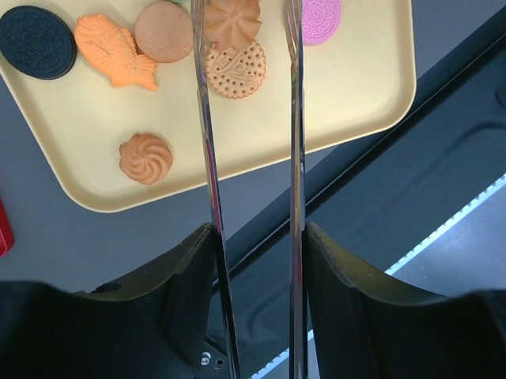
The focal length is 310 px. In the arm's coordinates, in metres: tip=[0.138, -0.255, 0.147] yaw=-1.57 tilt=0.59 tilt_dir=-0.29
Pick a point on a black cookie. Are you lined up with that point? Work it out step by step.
Black cookie: at (37, 43)
Spot straight below the gripper: (233, 168)
Offset right in the picture ≈ -0.131 m
Offset up in the picture ≈ 0.098 m
Picture right, in the arm's axes = (cos(yaw), sin(yaw)) = (cos(-1.57), sin(-1.57)) = (0.001, -1.000)
Picture up, in the arm's axes = (-sin(yaw), cos(yaw)) = (1.000, 0.001)
Move = offset right × picture right + offset up × picture up = -0.131 × (0.001, -1.000) + 0.098 × (1.000, 0.001) = (0.098, 0.131) m
Goal = tip + move = (0.138, -0.255) + (0.098, 0.131) = (0.236, -0.124) m
Length of the move = √(0.098² + 0.131²) = 0.164 m
Lined up (within 0.02 m)? 0.164 ≥ 0.02, so no
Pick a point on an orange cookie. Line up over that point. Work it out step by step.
Orange cookie: at (236, 71)
Spot straight below the gripper: (233, 168)
Offset right in the picture ≈ 0.004 m
Offset up in the picture ≈ 0.079 m
Picture right, in the arm's axes = (cos(yaw), sin(yaw)) = (cos(-1.57), sin(-1.57)) = (0.001, -1.000)
Picture up, in the arm's axes = (-sin(yaw), cos(yaw)) = (1.000, 0.001)
Move = offset right × picture right + offset up × picture up = 0.004 × (0.001, -1.000) + 0.079 × (1.000, 0.001) = (0.079, -0.004) m
Goal = tip + move = (0.138, -0.255) + (0.079, -0.004) = (0.217, -0.259) m
Length of the move = √(0.079² + (-0.004)²) = 0.079 m
Already lined up (within 0.02 m)? 0.079 ≥ 0.02, so no
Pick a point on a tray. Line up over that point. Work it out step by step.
Tray: at (360, 76)
Spot straight below the gripper: (233, 168)
Offset right in the picture ≈ 0.114 m
Offset up in the picture ≈ 0.076 m
Picture right, in the arm's axes = (cos(yaw), sin(yaw)) = (cos(-1.57), sin(-1.57)) = (0.001, -1.000)
Picture up, in the arm's axes = (-sin(yaw), cos(yaw)) = (1.000, 0.001)
Move = offset right × picture right + offset up × picture up = 0.114 × (0.001, -1.000) + 0.076 × (1.000, 0.001) = (0.076, -0.114) m
Goal = tip + move = (0.138, -0.255) + (0.076, -0.114) = (0.214, -0.369) m
Length of the move = √(0.076² + (-0.114)²) = 0.137 m
Already lined up (within 0.02 m)? 0.137 ≥ 0.02, so no
